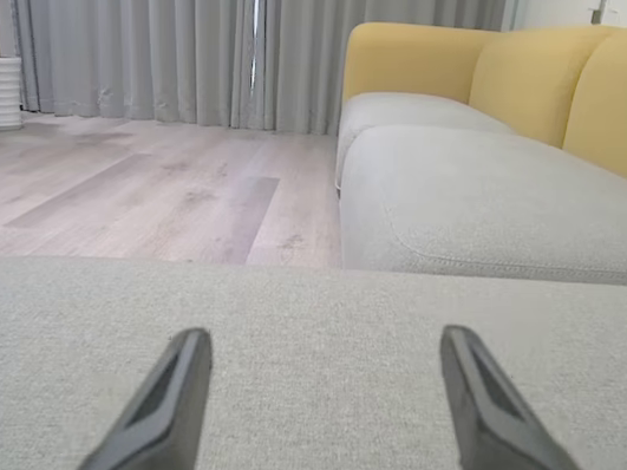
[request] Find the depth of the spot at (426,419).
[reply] 28.0 centimeters
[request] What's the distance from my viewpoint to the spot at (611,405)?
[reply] 30.0 centimeters
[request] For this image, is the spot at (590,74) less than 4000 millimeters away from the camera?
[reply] Yes
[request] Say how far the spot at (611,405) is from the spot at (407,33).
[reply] 273.1 centimeters
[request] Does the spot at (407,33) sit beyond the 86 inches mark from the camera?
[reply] Yes
